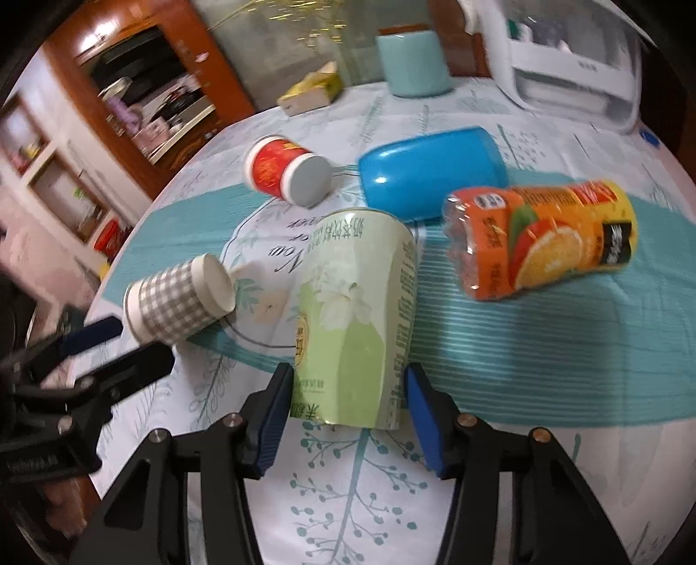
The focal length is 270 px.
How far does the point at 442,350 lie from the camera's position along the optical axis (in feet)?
0.48

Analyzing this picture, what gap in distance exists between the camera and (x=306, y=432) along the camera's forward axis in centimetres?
14.6

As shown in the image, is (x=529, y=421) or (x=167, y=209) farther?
(x=167, y=209)

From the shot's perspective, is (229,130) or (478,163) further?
(229,130)

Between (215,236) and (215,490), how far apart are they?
29.7cm

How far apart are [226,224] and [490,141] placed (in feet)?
0.95

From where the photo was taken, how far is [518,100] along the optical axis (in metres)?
0.24

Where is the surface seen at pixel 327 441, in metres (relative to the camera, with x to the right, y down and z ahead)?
(-0.012, 0.083, 0.140)

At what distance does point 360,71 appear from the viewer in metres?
0.46

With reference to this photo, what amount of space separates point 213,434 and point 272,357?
0.364 feet

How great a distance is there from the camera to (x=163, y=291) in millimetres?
169

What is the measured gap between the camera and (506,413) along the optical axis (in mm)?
116

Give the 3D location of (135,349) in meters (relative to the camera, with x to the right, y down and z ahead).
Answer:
(-0.096, 0.023, 0.090)

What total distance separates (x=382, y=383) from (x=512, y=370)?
0.08 m

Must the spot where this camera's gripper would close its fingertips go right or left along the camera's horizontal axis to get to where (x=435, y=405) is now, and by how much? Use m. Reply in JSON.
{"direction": "right", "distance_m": 0.030}

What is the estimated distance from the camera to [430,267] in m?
0.18

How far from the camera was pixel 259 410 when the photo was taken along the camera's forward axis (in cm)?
8.4

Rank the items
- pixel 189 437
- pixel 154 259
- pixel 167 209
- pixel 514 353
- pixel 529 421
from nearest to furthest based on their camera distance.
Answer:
pixel 189 437 → pixel 529 421 → pixel 514 353 → pixel 154 259 → pixel 167 209

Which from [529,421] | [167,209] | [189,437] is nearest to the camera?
[189,437]

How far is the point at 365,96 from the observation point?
39.3 cm

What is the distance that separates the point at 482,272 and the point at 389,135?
25.5 cm

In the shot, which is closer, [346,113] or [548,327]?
[548,327]

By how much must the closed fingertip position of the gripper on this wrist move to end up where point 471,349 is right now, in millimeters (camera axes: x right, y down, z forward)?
(70, -7, 12)

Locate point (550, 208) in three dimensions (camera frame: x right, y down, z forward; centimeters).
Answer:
(10.4, -4.7, 10.1)

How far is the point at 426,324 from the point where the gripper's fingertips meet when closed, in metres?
0.06

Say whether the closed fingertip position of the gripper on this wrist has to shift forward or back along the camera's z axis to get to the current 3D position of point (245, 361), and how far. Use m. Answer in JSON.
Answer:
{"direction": "forward", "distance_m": 0.055}

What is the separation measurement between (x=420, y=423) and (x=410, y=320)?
0.05 metres
